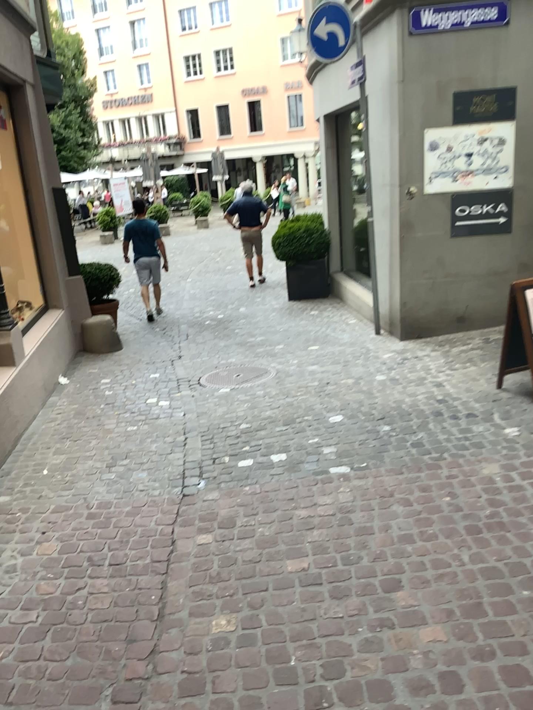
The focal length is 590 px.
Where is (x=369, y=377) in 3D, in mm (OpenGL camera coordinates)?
(860, -249, -4879)

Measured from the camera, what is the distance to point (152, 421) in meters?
4.52

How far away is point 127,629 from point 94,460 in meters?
1.75

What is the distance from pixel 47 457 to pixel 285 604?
2.24 m

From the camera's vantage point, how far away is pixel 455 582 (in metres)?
2.38

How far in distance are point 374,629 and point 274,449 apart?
1.80m

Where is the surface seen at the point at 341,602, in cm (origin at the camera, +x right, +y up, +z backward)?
(30, -102, -235)

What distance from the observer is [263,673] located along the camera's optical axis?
2.01m

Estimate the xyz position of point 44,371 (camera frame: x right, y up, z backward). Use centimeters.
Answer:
(-185, -20, -493)

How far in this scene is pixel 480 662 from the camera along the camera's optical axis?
1958 mm

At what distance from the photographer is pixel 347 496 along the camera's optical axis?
3184mm

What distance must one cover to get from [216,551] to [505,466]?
5.44 ft

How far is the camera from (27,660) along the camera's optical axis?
2.17 meters

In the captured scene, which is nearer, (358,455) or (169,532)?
(169,532)

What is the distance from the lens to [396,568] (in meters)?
2.51

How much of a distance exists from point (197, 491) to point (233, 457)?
452mm

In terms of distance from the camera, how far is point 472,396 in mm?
4262

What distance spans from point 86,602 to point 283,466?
4.90 feet

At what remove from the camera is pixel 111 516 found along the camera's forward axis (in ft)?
10.5
